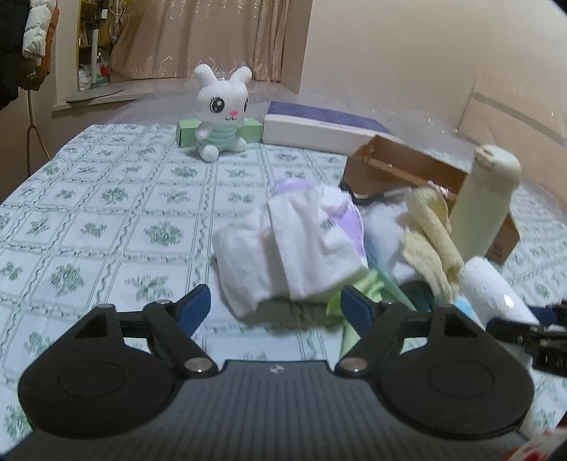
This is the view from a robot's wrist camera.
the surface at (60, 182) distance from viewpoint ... 35 centimeters
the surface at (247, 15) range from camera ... 151 centimeters
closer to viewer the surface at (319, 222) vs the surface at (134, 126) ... The surface at (319, 222)
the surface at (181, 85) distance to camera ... 139 centimeters
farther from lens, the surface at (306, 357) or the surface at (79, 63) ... The surface at (79, 63)
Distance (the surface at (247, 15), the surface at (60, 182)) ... 190 centimeters
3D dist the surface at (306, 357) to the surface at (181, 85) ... 164 centimeters
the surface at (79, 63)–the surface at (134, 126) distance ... 130 centimeters
